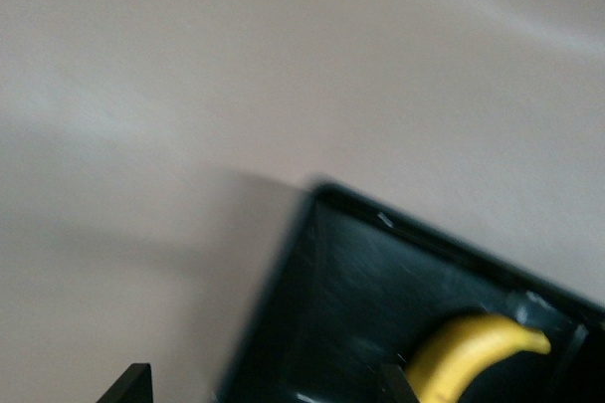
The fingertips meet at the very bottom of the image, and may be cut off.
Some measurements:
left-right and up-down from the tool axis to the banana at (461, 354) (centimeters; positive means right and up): [+16, -5]
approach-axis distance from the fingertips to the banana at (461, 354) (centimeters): 16
